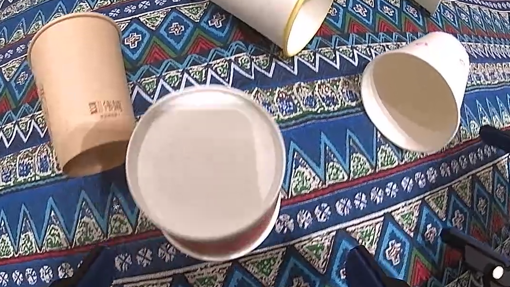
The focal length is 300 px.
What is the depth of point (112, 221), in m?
0.18
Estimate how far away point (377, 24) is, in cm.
23.3
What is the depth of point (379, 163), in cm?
19.2
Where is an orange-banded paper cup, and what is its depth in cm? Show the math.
Position in the image: (205, 170)
Edges: (155, 225), (267, 113)
Span in the image = √((267 − 155)² + (225 − 113)²) = 158 px
Real span ≈ 5.2 cm
Depth = focal length × real span ÷ span in the image = 300 × 5.2 ÷ 158 = 9.9 cm
